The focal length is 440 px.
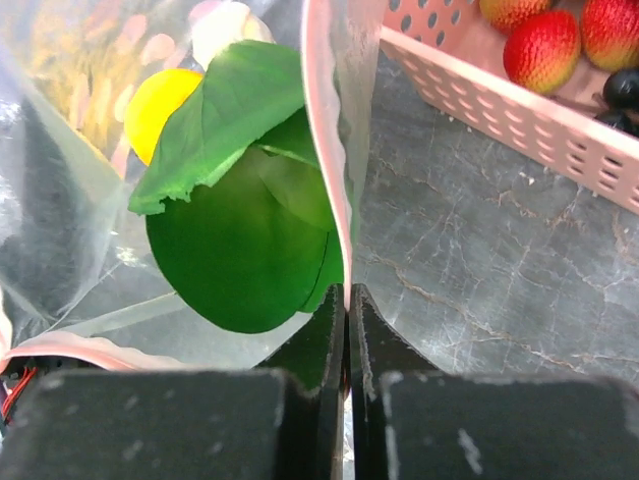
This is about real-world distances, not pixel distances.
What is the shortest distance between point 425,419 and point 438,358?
0.696 feet

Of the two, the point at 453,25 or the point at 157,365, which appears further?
the point at 157,365

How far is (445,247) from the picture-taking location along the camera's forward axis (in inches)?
9.48

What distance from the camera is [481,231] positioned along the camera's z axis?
0.233 metres

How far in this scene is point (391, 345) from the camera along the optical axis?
0.090 meters

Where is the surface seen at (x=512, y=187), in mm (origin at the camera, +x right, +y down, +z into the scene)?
(105, -29, 230)

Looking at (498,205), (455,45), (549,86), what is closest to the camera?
(549,86)

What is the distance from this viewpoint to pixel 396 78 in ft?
0.913

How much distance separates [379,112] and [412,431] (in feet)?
0.878

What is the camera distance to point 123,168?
36.3 centimetres

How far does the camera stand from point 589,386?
32 millimetres

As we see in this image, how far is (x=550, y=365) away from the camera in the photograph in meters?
0.204

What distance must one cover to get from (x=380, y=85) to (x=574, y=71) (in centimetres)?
11.4

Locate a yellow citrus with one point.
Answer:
[156,103]

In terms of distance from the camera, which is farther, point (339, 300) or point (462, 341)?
point (462, 341)

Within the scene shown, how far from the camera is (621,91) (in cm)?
18.5

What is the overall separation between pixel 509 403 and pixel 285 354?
5.9cm

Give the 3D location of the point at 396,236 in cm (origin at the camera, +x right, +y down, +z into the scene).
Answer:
(4.6, -0.2, 25.6)
